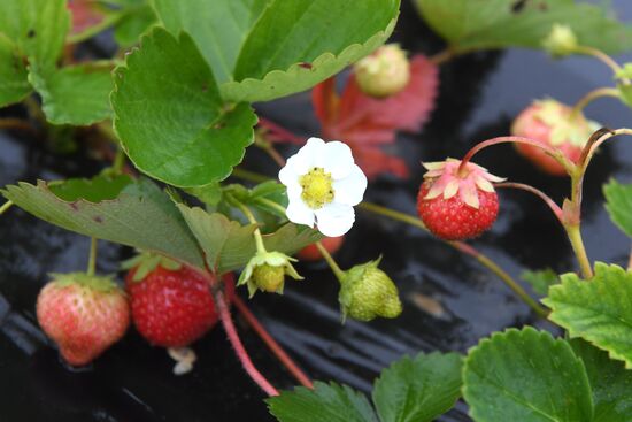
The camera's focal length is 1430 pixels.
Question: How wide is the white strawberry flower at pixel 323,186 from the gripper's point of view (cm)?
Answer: About 2.0 centimeters, judging by the image.

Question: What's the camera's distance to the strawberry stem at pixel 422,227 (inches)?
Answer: Close to 14.4 inches.

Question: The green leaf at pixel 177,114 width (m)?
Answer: I'd estimate 0.033 meters.

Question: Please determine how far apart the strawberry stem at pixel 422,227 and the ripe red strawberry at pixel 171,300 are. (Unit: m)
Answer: Looks like 0.073 meters.

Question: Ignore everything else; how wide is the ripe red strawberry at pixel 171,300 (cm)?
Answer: About 1.9 centimeters.

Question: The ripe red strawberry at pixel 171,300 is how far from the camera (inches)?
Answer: I'd estimate 13.0 inches.

